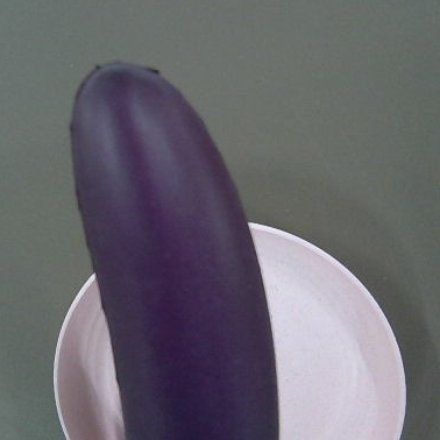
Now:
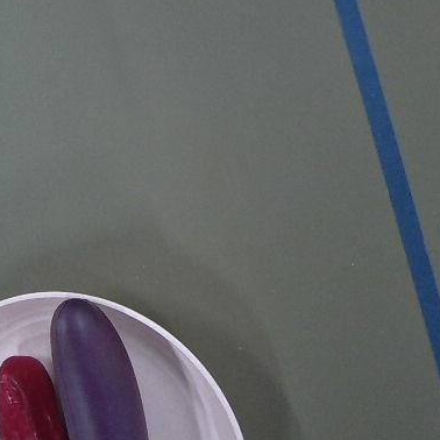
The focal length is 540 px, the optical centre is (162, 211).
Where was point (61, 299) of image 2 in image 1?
hidden
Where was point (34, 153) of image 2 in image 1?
[190, 88]
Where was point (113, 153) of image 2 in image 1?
[273, 91]
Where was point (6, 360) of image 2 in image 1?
hidden
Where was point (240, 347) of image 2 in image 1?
[386, 281]
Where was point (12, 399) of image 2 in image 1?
hidden
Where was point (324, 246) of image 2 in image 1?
out of view
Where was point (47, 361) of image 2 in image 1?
hidden
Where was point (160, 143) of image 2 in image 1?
[322, 84]
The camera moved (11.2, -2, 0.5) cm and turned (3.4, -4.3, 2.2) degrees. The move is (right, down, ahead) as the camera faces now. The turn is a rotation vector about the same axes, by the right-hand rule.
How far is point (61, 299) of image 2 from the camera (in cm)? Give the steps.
Match in image 1: hidden, so can't triangulate
Depth by eye ≈ 28.8 cm
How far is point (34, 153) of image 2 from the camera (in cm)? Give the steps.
Match in image 1: (190, 88)
Lens distortion: small
Without the rotation = (190, 88) rotated by (-3.4, 4.3, -2.2) degrees = (226, 119)
Disparity in x = 226 - 34 = 192 px
Pixels from centre = 226 - 162 = 64 px
Depth = (focal length × move right - pixels from centre × move ahead) / disparity = (540 × 11.2 - 64 × 0.5) / 192 = (6048 - 32) / 192 = 6016 / 192 = 31.3 cm
